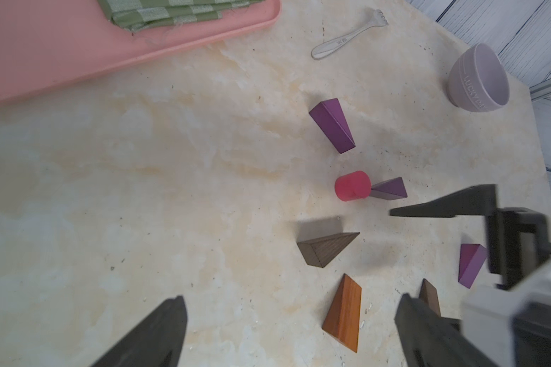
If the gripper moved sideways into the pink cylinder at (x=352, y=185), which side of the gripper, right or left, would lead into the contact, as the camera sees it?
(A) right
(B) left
A

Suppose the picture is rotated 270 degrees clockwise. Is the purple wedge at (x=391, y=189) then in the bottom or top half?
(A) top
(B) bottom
A

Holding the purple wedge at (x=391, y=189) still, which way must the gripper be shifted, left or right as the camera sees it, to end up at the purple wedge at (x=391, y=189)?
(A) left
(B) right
B

